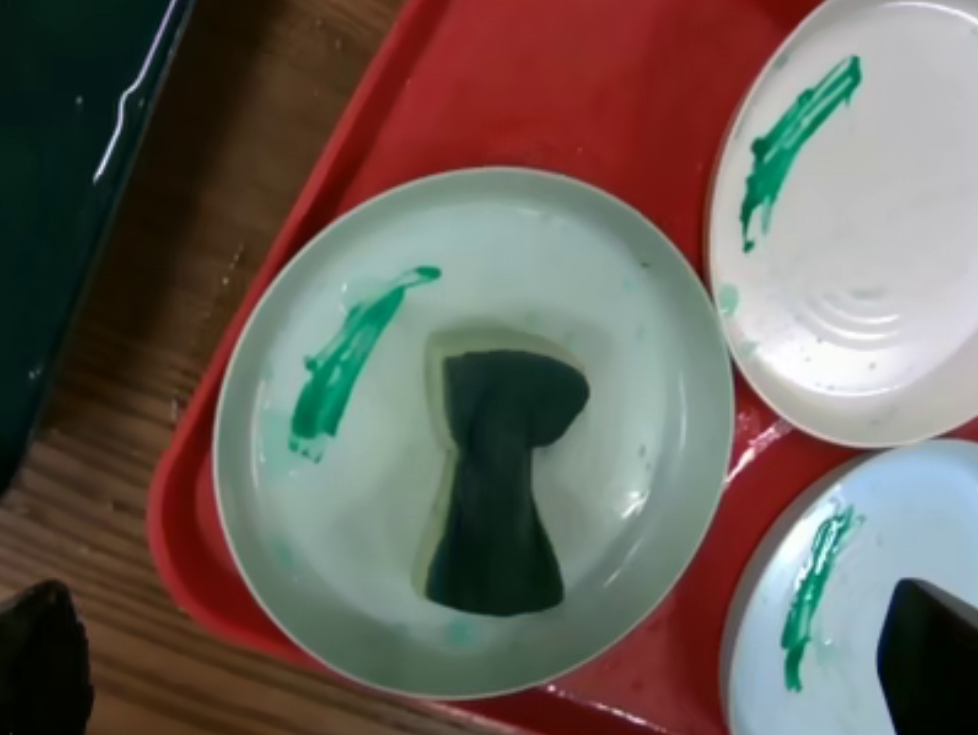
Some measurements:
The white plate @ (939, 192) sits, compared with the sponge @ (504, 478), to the right in the photo.
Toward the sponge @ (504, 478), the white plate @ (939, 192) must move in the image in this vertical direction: down.
